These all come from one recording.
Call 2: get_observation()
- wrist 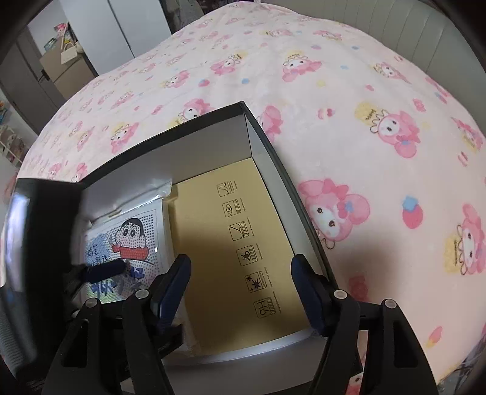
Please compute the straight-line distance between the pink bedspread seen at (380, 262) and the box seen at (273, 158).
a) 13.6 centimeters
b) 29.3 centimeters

a) 13.6 centimeters

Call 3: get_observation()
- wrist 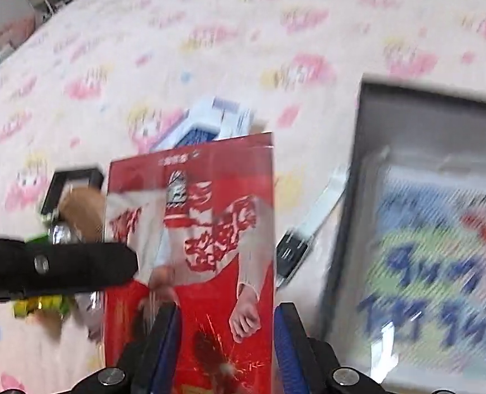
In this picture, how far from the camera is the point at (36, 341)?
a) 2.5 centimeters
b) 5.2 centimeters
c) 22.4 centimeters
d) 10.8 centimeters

c) 22.4 centimeters

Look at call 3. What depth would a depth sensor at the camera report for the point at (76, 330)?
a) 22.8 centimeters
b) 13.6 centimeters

a) 22.8 centimeters

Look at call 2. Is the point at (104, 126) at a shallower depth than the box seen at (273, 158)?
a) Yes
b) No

b) No

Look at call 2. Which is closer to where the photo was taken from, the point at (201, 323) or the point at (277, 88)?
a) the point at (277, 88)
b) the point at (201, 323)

b) the point at (201, 323)

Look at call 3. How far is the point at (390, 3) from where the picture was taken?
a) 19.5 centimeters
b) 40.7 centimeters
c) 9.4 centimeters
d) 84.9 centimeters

b) 40.7 centimeters

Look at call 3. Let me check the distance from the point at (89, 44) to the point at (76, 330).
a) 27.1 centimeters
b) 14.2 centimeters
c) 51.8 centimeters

c) 51.8 centimeters

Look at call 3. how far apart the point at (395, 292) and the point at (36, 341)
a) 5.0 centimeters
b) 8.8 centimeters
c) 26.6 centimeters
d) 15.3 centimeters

c) 26.6 centimeters

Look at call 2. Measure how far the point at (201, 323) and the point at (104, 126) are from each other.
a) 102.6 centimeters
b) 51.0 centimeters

b) 51.0 centimeters

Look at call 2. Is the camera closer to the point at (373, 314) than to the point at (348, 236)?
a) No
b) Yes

b) Yes

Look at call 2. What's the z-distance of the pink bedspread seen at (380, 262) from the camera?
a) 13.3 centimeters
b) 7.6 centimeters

a) 13.3 centimeters

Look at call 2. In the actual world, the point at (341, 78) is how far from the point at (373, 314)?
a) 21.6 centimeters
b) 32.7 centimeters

b) 32.7 centimeters

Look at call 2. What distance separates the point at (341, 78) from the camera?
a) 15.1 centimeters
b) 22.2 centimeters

b) 22.2 centimeters

